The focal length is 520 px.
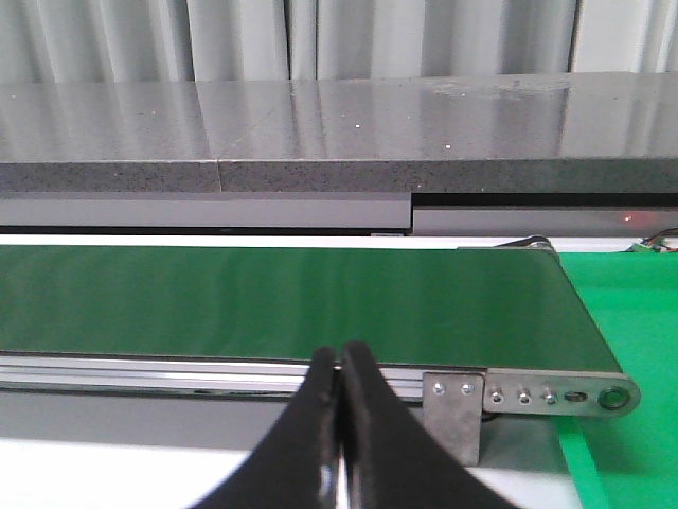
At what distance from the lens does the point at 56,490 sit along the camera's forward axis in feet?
1.035

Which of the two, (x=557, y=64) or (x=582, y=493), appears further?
(x=557, y=64)

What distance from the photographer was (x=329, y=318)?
1.116 feet

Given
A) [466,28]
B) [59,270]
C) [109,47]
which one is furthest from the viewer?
[109,47]

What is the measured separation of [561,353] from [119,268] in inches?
12.99

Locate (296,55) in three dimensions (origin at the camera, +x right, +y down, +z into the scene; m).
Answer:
(-0.101, -0.405, 1.125)

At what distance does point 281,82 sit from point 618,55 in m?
0.711

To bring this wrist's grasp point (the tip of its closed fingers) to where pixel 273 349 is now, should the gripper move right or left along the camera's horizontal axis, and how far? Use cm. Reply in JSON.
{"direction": "left", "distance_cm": 4.3}

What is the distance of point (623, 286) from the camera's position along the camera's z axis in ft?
1.580

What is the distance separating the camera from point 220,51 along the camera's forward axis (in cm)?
119.0

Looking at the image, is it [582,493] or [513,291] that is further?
[513,291]

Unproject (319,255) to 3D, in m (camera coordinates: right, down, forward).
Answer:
(-0.019, 0.009, 0.423)

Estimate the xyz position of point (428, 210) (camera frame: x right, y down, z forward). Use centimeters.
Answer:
(10.1, -3.9, 61.1)

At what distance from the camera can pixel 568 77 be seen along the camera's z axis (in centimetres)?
106.7

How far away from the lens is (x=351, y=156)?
0.593m

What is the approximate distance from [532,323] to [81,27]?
1.298 m

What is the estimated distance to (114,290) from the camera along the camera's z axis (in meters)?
0.387

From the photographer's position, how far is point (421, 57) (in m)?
1.119

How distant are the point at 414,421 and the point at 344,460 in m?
0.020

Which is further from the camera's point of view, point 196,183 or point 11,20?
point 11,20

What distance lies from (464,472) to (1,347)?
13.89 inches

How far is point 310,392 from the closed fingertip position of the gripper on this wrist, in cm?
2.8

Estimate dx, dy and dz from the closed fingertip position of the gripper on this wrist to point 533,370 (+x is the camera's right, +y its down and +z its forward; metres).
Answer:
(0.103, 0.037, 0.166)

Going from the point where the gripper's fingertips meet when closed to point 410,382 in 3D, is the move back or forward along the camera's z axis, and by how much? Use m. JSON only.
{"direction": "forward", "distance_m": 0.177}

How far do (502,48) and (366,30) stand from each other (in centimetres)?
29.5

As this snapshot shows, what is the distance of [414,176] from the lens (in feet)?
1.899

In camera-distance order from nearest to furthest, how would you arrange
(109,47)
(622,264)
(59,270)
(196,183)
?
(59,270) → (622,264) → (196,183) → (109,47)
